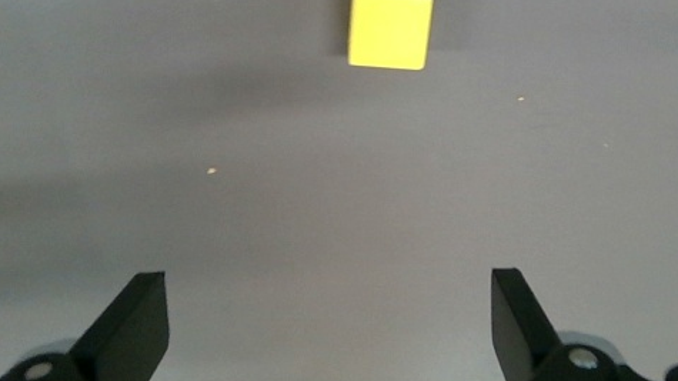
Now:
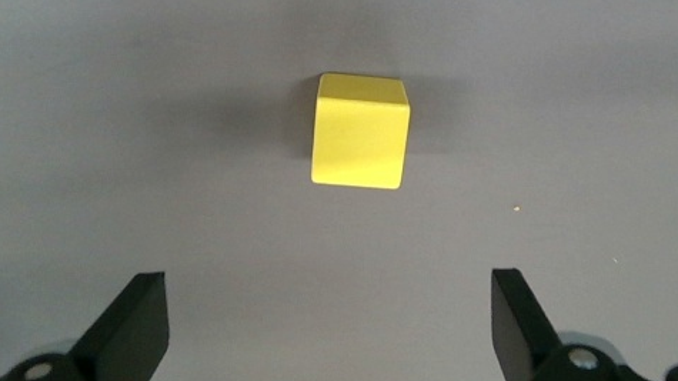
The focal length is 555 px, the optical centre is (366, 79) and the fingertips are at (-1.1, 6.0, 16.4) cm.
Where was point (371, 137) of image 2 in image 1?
[399, 24]
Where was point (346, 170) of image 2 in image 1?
[377, 53]
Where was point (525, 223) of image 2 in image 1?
[530, 111]
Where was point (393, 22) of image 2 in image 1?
out of view
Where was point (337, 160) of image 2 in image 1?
[370, 45]
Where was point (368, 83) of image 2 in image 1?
out of view
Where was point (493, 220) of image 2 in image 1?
[501, 108]
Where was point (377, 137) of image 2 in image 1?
[404, 24]
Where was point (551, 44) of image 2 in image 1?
out of view
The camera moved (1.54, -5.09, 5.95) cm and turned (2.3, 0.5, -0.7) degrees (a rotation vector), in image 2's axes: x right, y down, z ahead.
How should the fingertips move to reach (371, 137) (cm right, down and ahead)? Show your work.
Match in image 1: (399, 24)
Lens distortion: small
With the camera's turn undone = (399, 24) rotated by (-2.3, -0.5, 0.7) degrees = (395, 47)
Disparity in y = 47 - 137 = -90 px
Pixels from centre = 47 - 79 = -32 px
Depth = (focal length * move down - pixels from centre * move ahead) / disparity = (555 * (-5.09) - (-32) * 5.95) / (-90) = (-2824.95 - (-190.4)) / (-90) = -2634.55 / (-90) = 29.3 cm
Right of the camera = (x - centre x) * depth / focal length = (371 - 366) * 29.3 / 555 = 0.3 cm
Down from the camera = (y - centre y) * depth / focal length = (137 - 79) * 29.3 / 555 = 3.1 cm
Offset = (right, down, depth) - fingertips = (0.3, 3.1, 29.3) - (-1.1, 6.0, 16.4) = (1.4, -2.9, 12.9) cm
Is that point where the fingertips would close? no
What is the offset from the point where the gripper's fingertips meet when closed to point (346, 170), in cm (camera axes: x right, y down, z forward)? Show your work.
Match in image 1: (377, 53)
Lens distortion: small
With the camera's turn undone = (377, 53) rotated by (-2.3, -0.5, 0.7) degrees = (372, 75)
Disparity in y = 75 - 170 = -95 px
Pixels from centre = 75 - 79 = -4 px
Depth = (focal length * move down - pixels from centre * move ahead) / disparity = (555 * (-5.09) - (-4) * 5.95) / (-95) = (-2824.95 - (-23.8)) / (-95) = -2801.15 / (-95) = 29.5 cm
Right of the camera = (x - centre x) * depth / focal length = (346 - 366) * 29.5 / 555 = -1.1 cm
Down from the camera = (y - centre y) * depth / focal length = (170 - 79) * 29.5 / 555 = 4.8 cm
Offset = (right, down, depth) - fingertips = (-1.1, 4.8, 29.5) - (-1.1, 6.0, 16.4) = (0.0, -1.2, 13.1) cm
Is that point where the fingertips would close? no
